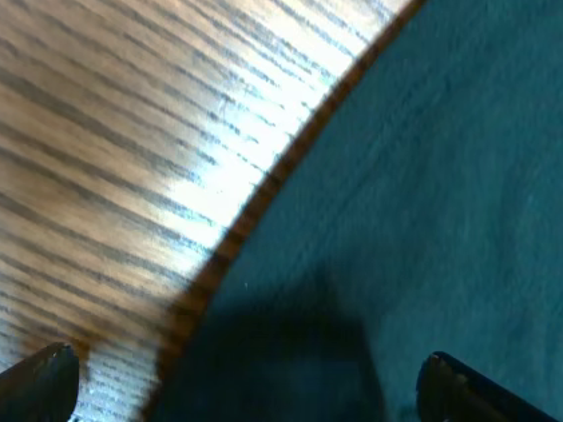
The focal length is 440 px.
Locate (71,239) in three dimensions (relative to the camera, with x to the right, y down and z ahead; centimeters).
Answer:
(-4.7, 0.6, 9.4)

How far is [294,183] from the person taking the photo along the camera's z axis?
10.6 cm

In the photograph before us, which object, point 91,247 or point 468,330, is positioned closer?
point 91,247

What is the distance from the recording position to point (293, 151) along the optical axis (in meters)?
0.106

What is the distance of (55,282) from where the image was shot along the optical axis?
0.094 metres

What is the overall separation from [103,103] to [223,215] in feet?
0.121

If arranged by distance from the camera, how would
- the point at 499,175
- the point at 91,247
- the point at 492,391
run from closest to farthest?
the point at 492,391 → the point at 91,247 → the point at 499,175

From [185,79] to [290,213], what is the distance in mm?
39

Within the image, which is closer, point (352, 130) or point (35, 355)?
point (35, 355)

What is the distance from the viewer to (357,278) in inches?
4.38

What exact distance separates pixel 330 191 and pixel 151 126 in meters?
0.045

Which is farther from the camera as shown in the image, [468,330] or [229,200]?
[468,330]

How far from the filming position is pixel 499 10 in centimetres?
11.6

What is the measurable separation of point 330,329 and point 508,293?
5.5 centimetres

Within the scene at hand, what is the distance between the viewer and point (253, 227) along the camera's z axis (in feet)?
0.346

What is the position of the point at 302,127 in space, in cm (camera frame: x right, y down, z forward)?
(0.5, -2.0, 10.6)

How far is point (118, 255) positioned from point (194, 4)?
5.9cm

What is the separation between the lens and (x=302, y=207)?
10.6cm

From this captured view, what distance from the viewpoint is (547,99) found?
12.3 cm

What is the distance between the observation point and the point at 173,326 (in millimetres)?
103

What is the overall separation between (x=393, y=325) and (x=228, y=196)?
55 millimetres

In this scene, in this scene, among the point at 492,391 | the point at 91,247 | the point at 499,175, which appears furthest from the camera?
the point at 499,175

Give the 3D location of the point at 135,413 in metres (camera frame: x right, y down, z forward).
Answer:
(-0.036, 0.050, 0.103)
